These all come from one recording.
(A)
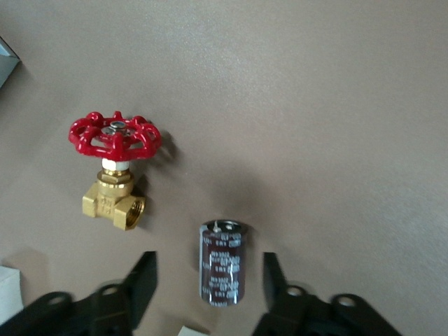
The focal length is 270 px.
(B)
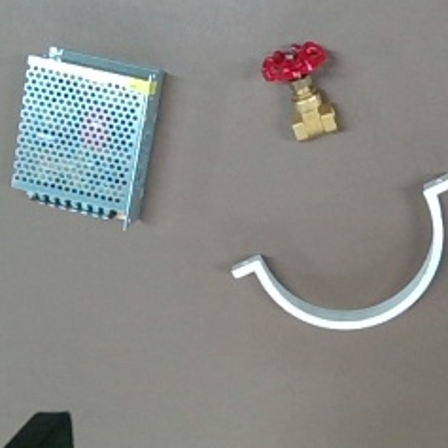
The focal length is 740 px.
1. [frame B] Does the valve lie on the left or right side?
right
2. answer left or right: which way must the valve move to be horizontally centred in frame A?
right
